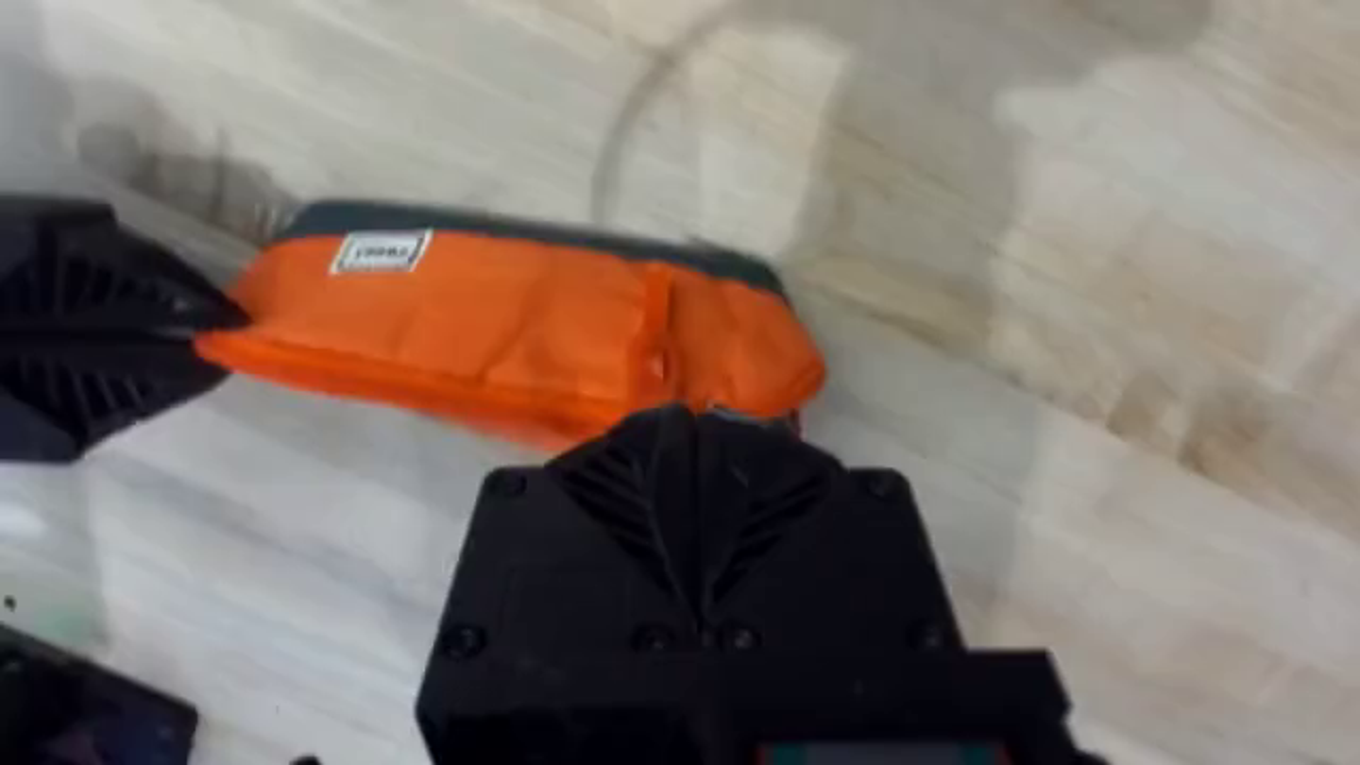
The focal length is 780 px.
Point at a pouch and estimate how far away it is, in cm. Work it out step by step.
Position in the image: (500, 321)
Edges: (234, 290), (822, 376)
Apparent size = √((822 − 234)² + (376 − 290)²) = 594 px
Physical size ≈ 22.1 cm
Depth = focal length × physical size / apparent size = 780 × 22.1 / 594 = 29.0 cm
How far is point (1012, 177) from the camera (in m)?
0.303
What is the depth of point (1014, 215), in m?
0.308
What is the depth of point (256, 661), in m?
0.435
